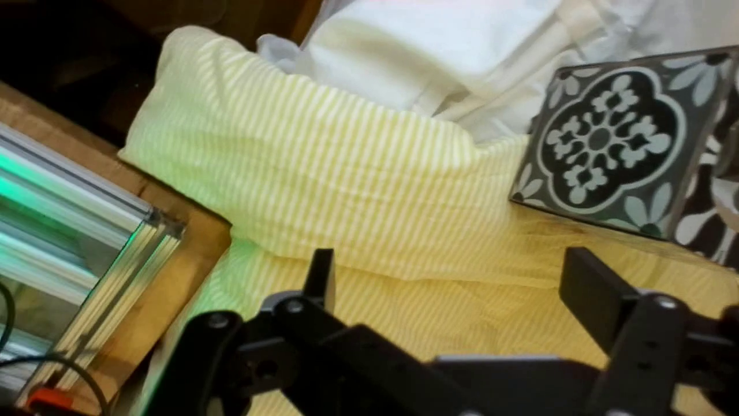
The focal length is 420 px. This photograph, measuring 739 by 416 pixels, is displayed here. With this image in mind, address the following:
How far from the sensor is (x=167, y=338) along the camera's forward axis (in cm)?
43.7

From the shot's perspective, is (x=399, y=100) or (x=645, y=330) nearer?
(x=645, y=330)

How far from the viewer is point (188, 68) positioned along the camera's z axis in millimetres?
353

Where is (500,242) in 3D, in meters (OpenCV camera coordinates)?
(0.107, 0.027, 0.352)

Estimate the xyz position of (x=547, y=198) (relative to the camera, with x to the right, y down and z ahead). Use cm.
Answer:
(11.9, -0.8, 28.8)

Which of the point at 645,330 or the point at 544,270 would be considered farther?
the point at 544,270

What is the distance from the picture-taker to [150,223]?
359 mm

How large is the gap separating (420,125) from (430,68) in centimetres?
4.3

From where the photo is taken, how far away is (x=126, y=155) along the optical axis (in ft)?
1.223

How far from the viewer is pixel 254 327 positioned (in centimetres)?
11.4

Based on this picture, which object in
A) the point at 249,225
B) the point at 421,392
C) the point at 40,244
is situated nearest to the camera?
the point at 421,392

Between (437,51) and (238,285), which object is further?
(238,285)

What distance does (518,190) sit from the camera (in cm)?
31.5

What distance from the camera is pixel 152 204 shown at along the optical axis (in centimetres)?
37.5

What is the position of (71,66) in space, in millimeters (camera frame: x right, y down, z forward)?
(-589, -282, 830)

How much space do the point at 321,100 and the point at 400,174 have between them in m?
0.078

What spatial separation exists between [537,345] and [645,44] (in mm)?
309

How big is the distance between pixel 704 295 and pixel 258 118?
1.459ft

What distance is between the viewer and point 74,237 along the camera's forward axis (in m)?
0.380

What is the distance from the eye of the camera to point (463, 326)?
0.424m

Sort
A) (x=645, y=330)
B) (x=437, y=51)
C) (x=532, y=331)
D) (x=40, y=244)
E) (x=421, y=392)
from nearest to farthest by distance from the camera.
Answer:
1. (x=421, y=392)
2. (x=645, y=330)
3. (x=437, y=51)
4. (x=40, y=244)
5. (x=532, y=331)

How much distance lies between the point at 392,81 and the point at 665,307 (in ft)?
0.821

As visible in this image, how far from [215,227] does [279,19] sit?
0.787 m
